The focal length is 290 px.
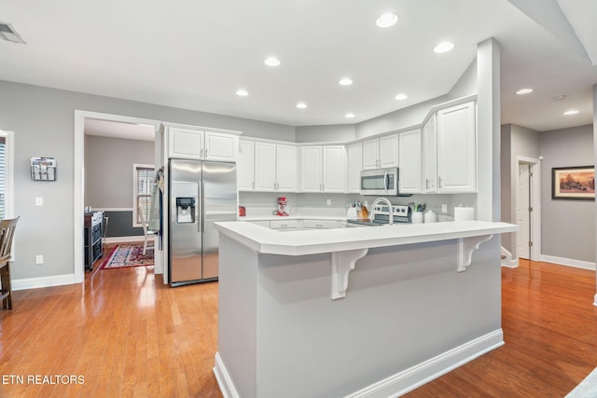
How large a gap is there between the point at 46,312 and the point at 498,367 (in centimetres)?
422

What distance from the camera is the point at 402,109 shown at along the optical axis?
4.55 metres

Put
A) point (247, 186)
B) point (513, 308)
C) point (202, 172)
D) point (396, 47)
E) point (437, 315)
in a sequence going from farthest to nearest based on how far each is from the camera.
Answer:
point (247, 186) → point (202, 172) → point (513, 308) → point (396, 47) → point (437, 315)

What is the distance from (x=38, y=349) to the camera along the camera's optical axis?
91.7 inches

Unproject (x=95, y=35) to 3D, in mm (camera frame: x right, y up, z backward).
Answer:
(-1779, 1431, -2531)

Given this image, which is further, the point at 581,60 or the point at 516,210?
the point at 516,210

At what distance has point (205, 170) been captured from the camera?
4.17 meters

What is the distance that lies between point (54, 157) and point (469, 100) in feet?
16.4

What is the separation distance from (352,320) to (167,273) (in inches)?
128

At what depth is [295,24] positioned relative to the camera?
2338 millimetres

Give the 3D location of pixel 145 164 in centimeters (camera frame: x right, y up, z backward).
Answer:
(-403, 91, -764)

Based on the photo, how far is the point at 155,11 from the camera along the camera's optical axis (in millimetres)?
2193

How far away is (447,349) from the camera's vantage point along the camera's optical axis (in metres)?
2.10

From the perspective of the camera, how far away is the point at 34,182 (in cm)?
382

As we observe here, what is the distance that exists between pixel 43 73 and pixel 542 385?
5551mm

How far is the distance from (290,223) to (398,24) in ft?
11.7

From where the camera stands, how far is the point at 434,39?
2492 millimetres

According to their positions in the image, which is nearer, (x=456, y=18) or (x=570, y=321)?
(x=456, y=18)

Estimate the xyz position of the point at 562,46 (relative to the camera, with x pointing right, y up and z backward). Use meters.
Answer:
(2.26, 1.31, -2.47)

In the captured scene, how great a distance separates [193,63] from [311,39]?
1313 millimetres

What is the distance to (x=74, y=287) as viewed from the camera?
3.85m

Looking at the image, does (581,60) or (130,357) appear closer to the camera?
(130,357)

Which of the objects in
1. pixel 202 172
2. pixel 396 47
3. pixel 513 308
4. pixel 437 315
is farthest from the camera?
pixel 202 172
